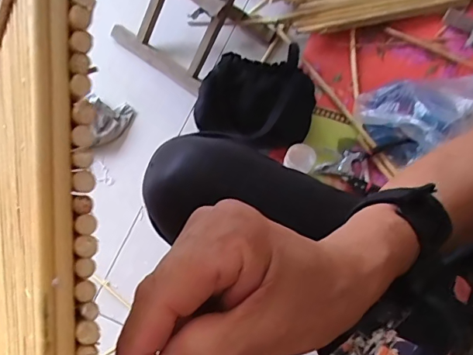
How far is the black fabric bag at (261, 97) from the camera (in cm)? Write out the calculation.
Endpoints: (194, 105), (315, 105)
Physical span ≈ 23.8 cm
Span in pixels = 315 - 194 = 121 px
Focal length ≈ 460 px
Depth = focal length * physical span / span in pixels = 460 * 23.8 / 121 = 90.5 cm
